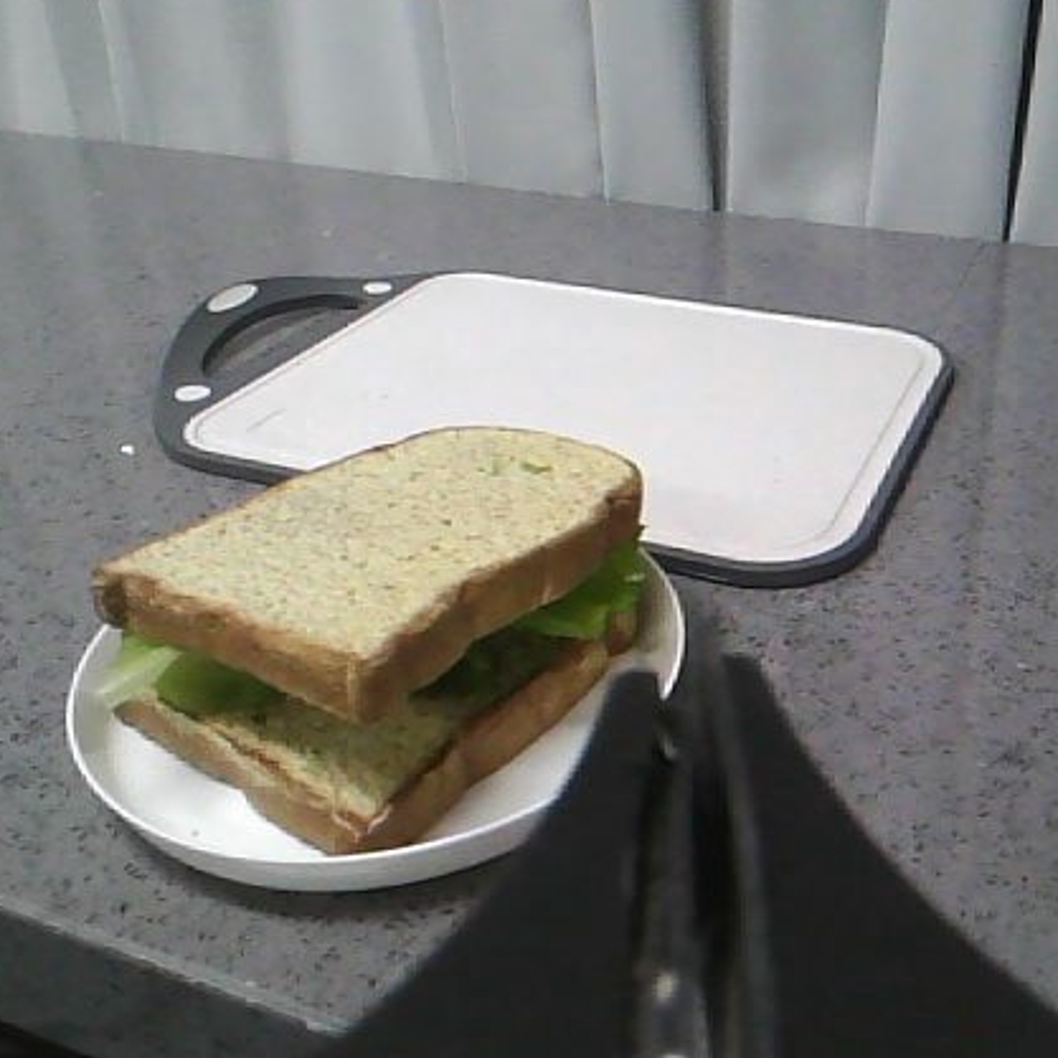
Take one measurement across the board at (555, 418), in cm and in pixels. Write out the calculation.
True size ≈ 35.7 cm
Endpoints: (166, 363), (905, 468)
Size in pixels = √((905 - 166)² + (468 - 363)²) = 746 px
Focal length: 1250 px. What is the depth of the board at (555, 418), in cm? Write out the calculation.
Depth = focal length · true size / size in pixels = 1250 · 35.7 / 746 = 59.8 cm
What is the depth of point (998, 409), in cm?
58.1
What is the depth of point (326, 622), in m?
0.32
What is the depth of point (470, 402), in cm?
58.0
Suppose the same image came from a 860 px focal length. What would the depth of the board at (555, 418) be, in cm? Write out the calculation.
Depth = focal length · true size / size in pixels = 860 · 35.7 / 746 = 41.2 cm
